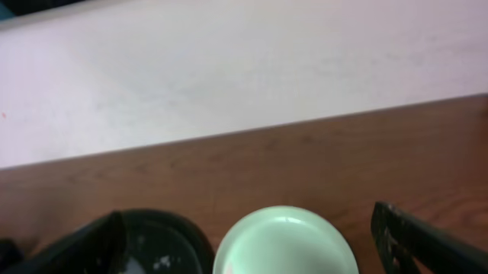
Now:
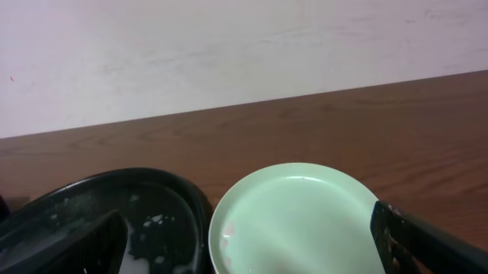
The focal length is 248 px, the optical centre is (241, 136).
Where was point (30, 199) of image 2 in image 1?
[40, 240]
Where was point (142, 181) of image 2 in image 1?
[146, 221]
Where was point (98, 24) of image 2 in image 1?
[91, 65]
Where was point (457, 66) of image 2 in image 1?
[418, 97]
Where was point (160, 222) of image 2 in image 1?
[168, 264]
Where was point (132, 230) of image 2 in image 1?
[144, 273]
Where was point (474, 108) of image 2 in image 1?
[429, 142]
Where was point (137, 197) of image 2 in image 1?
[143, 238]
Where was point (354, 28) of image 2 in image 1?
[330, 67]
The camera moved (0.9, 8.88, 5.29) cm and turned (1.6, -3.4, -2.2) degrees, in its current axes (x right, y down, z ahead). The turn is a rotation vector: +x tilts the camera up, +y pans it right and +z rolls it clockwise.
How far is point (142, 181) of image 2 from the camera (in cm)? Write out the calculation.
Match in image 1: (146, 221)
Lens distortion: small
Corrected for the turn = (146, 221) rotated by (-1.6, 3.4, 2.2) degrees = (158, 224)
Parallax in y = 224 − 181 = 43 px
Pixels from centre = 224 − 136 = 88 px
Depth = (focal length × move down − pixels from centre × move ahead) / parallax = (248 × 8.88 − 88 × 5.29) / 43 = (2202.24 − 465.52) / 43 = 1736.72 / 43 = 40.4 cm
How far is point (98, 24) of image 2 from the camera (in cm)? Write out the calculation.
Match in image 1: (91, 65)
Lens distortion: small
Corrected for the turn = (91, 65) rotated by (-1.6, 3.4, 2.2) degrees = (114, 69)
Parallax in y = 69 − 24 = 45 px
Pixels from centre = 69 − 136 = -67 px
Depth = (focal length × move down − pixels from centre × move ahead) / parallax = (248 × 8.88 − (-67) × 5.29) / 45 = (2202.24 − (-354.43)) / 45 = 2556.67 / 45 = 56.8 cm
